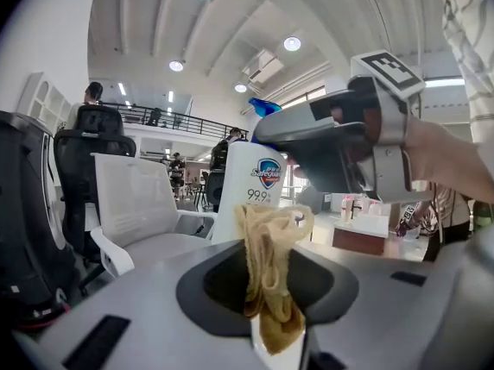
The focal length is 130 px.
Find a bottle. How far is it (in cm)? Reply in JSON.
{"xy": [252, 186], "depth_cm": 12.1}
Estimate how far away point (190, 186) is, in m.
4.66
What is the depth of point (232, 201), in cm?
12.0
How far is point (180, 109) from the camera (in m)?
5.08
